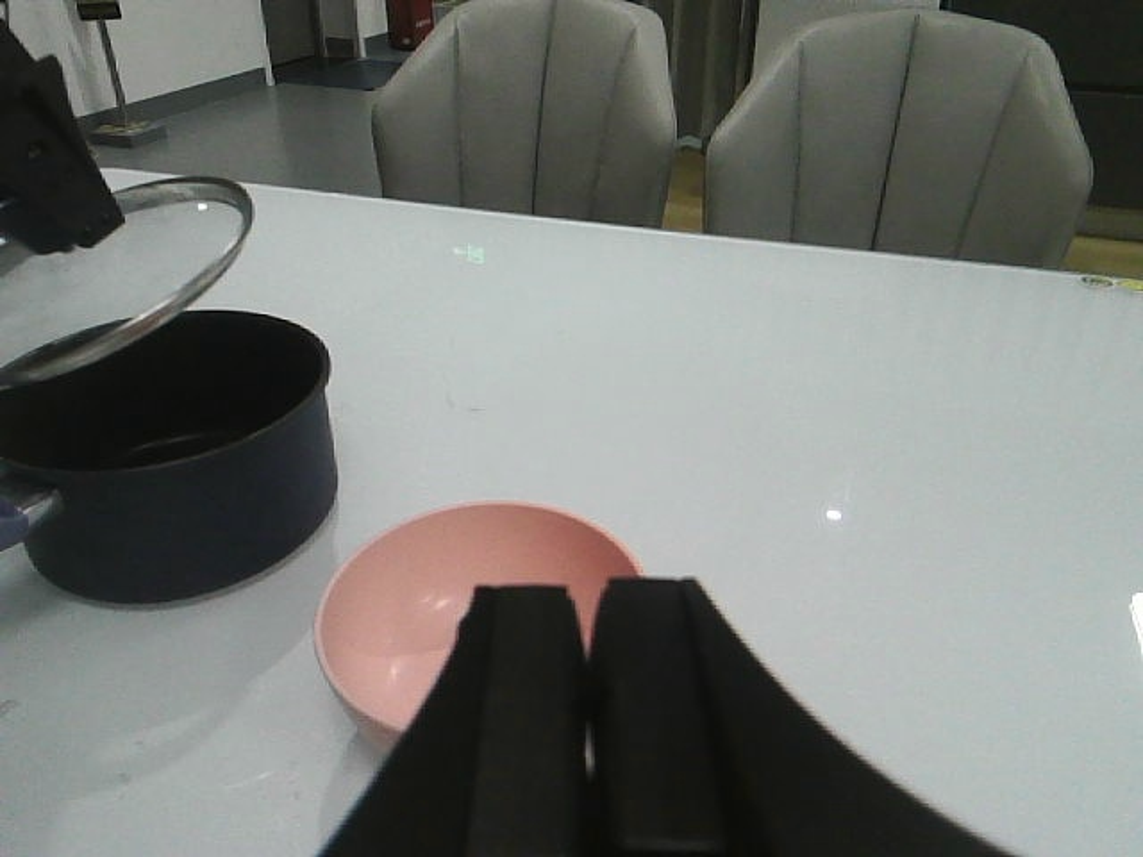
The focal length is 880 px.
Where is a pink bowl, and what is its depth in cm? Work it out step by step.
Location: (390, 611)
Endpoints: (325, 670), (597, 527)
Size in pixels = sqrt((597 - 325)**2 + (670 - 527)**2) = 307 px
Actual size ~ 13.4 cm
Distance = focal length * actual size / size in pixels = 880 * 13.4 / 307 = 38.4 cm
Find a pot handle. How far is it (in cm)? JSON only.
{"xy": [29, 504], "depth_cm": 37.8}
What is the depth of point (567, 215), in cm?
140.8
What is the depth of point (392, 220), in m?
0.923
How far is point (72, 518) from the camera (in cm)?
39.5
